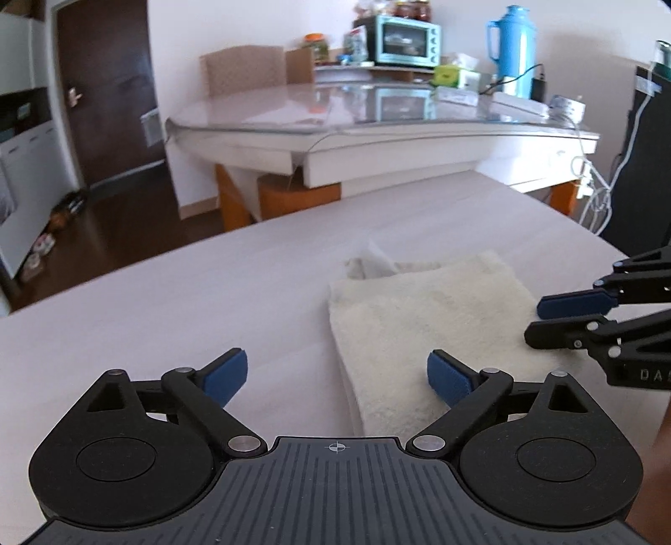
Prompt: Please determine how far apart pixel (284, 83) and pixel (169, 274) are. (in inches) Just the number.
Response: 59.8

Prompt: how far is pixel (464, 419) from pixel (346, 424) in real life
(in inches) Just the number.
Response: 3.9

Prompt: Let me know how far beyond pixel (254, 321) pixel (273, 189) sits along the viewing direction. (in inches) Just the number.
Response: 5.4

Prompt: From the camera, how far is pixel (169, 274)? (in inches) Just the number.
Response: 10.3

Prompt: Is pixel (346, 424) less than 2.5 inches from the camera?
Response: no

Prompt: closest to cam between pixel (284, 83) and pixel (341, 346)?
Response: pixel (341, 346)

